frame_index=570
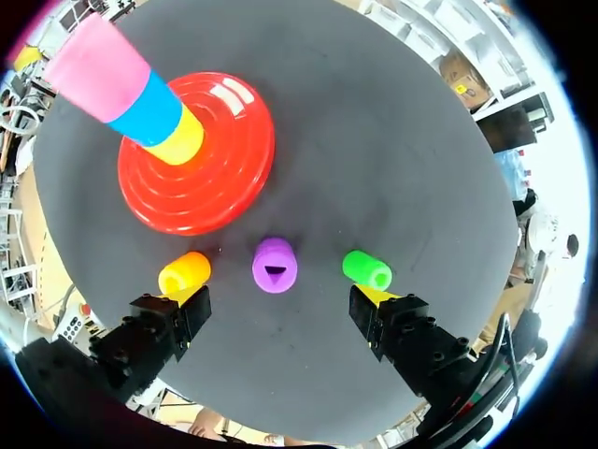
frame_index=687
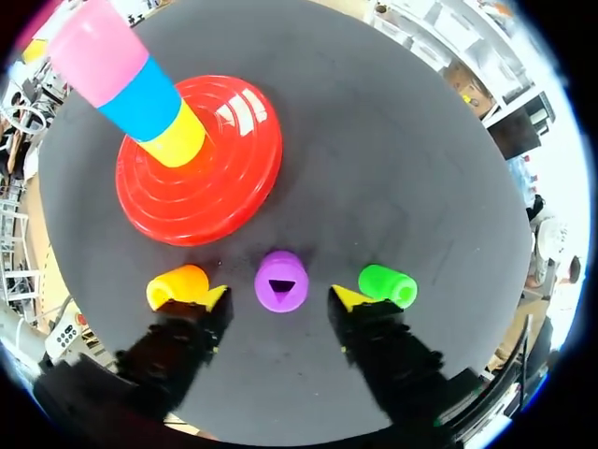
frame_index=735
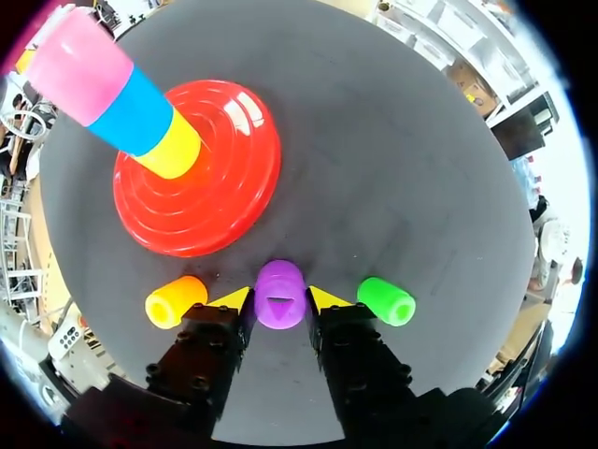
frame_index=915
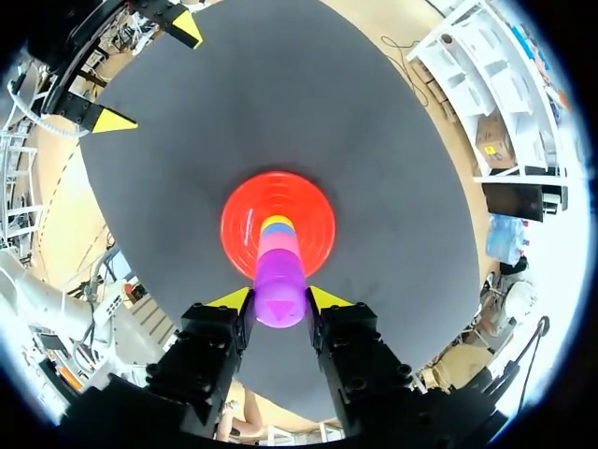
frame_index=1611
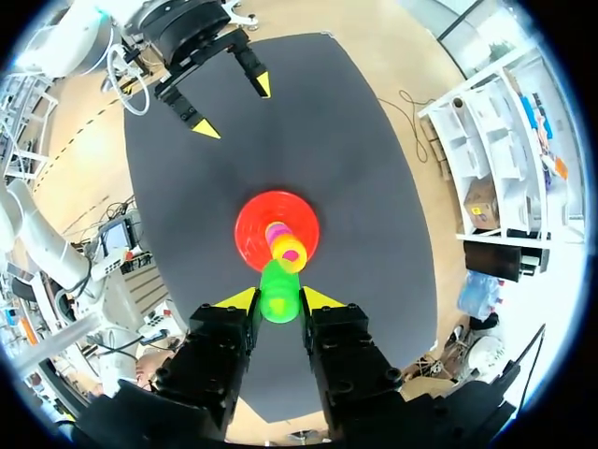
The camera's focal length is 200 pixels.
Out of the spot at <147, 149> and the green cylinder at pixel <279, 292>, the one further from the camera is the spot at <147, 149>.
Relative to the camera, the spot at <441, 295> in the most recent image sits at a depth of 126.1 centimetres.
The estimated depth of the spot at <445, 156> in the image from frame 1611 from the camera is 116.7 centimetres.
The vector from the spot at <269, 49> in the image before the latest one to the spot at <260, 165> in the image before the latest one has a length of 22.6 centimetres.
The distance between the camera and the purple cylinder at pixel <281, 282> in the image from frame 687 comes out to 10.8 centimetres.
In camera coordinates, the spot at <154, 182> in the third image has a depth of 13.6 centimetres.
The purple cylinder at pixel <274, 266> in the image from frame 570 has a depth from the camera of 13.1 centimetres.
